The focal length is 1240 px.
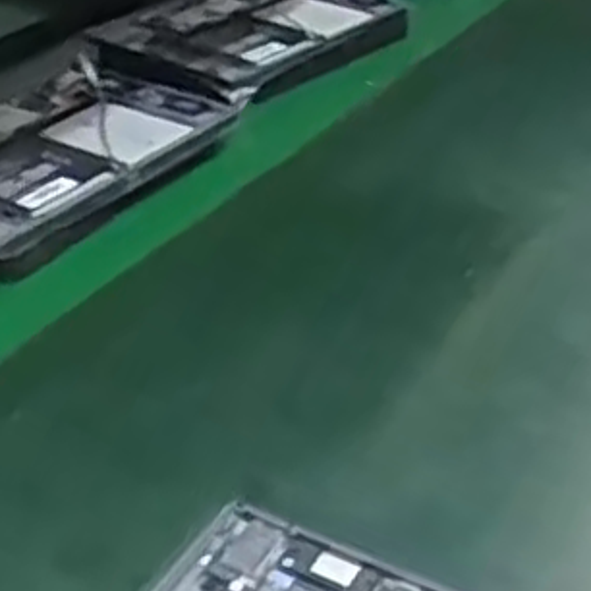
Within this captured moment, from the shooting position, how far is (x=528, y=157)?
0.927 metres

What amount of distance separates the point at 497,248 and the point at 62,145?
0.983 ft

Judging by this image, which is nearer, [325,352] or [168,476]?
[168,476]

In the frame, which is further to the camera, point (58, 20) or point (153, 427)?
point (58, 20)

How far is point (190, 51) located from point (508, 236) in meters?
0.324

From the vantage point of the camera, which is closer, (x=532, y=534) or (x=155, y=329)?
(x=532, y=534)

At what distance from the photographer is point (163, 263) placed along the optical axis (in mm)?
746

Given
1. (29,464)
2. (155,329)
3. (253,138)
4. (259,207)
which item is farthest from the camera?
(253,138)

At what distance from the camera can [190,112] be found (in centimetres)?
91.0

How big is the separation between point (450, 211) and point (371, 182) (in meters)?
0.060

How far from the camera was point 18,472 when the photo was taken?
581mm

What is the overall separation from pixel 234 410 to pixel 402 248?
8.16 inches

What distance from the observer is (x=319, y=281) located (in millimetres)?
763

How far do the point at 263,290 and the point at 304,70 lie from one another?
0.312m

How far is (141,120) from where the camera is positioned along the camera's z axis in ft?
2.880

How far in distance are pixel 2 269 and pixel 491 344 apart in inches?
11.30

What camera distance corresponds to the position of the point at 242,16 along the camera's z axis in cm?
108.3

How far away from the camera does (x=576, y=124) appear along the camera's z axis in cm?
96.3

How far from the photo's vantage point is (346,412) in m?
0.665

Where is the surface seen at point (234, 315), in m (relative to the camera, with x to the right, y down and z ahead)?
(-0.035, 0.012, 0.713)

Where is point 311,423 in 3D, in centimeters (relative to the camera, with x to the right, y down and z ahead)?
(0.8, 6.6, 65.7)

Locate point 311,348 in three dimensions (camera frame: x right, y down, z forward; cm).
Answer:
(0.9, 2.9, 70.0)

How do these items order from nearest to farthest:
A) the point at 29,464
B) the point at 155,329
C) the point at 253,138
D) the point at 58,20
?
the point at 29,464
the point at 155,329
the point at 253,138
the point at 58,20
